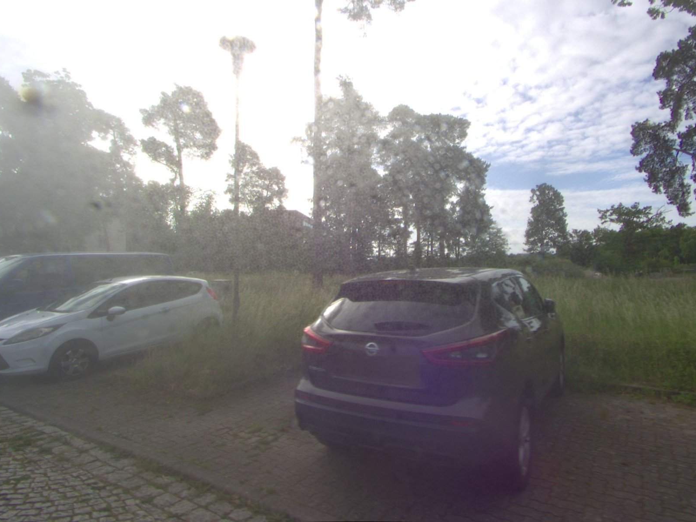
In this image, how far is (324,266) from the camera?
780 inches

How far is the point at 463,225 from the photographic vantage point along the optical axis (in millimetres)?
46692

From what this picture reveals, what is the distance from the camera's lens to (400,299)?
3.27 meters

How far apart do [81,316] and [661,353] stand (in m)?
8.56

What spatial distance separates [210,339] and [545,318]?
4.48 metres

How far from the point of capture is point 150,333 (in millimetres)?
7560

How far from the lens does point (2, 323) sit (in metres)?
6.50

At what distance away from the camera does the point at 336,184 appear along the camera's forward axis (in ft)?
193

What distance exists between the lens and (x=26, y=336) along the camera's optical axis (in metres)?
6.23

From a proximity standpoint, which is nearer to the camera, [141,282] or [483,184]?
[141,282]

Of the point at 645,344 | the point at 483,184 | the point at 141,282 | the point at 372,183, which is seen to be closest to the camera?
the point at 645,344

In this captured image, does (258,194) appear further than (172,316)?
Yes

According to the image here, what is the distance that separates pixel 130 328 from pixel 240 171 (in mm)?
3139

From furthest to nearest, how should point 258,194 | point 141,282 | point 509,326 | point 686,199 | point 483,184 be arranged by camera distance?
point 258,194
point 483,184
point 686,199
point 141,282
point 509,326

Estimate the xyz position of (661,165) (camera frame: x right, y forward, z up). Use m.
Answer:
(29.04, 39.03, 8.46)

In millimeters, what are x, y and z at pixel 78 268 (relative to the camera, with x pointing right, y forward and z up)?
(-5559, 8956, -152)

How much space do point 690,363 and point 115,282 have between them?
8870mm

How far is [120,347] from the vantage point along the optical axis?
7090 mm

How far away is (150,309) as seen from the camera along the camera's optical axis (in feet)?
24.8

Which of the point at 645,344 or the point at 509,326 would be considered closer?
the point at 509,326

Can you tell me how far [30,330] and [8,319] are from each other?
3.27 feet

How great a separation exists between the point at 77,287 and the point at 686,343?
32.4 ft

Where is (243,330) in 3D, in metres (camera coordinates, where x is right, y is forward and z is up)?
(-1.68, 6.88, -1.07)
